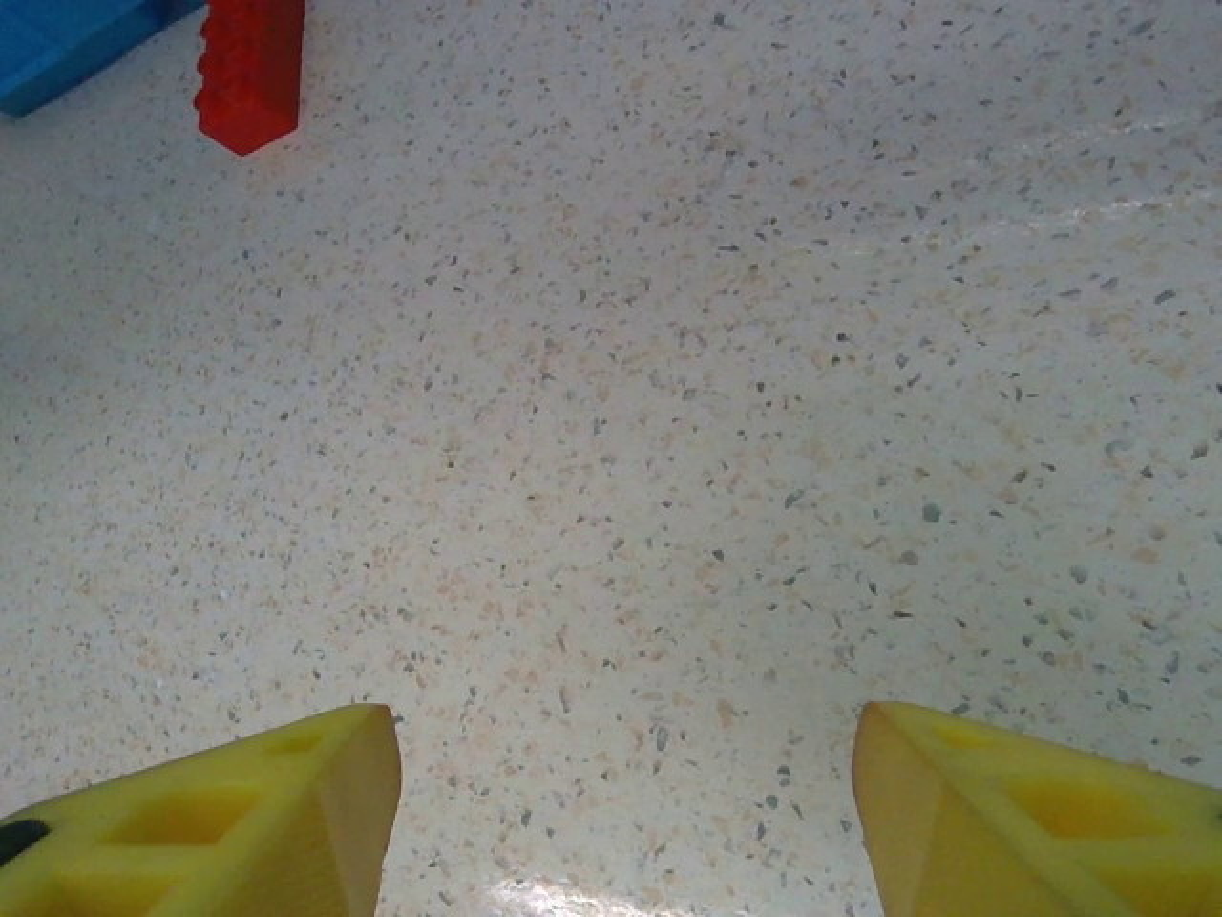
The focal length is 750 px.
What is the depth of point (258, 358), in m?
0.264
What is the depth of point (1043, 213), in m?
0.154
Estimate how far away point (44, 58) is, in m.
0.337
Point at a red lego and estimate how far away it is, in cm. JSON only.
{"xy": [249, 100], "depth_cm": 26.7}
